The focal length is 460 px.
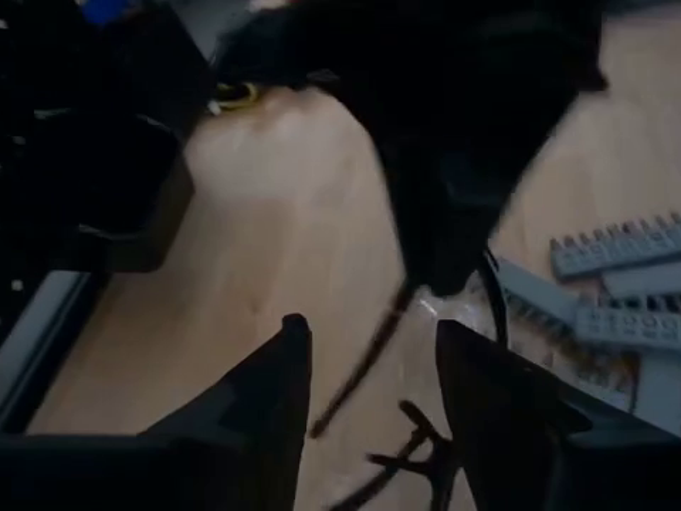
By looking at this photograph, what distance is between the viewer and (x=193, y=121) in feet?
1.245

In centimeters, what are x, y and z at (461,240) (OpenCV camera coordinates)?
(3.8, -0.5, 14.6)

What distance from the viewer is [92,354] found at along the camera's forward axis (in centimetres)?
35.7

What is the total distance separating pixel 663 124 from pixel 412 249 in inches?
10.50

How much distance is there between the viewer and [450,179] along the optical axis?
143 mm

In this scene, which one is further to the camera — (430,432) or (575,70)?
(430,432)

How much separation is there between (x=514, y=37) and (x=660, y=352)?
0.178 meters

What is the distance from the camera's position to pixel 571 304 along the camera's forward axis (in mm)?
247

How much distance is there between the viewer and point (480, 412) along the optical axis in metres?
0.082

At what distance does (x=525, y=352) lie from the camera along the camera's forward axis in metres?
0.249

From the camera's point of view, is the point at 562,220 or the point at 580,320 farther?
the point at 562,220

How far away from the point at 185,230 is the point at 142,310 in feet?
0.279

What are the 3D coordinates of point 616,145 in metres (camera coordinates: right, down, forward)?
(0.190, -0.076, 0.319)

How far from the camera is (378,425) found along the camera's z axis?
0.824ft

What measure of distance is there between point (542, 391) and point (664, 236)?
240mm

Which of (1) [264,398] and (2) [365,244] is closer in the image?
(1) [264,398]

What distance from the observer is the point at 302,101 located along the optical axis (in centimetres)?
49.4
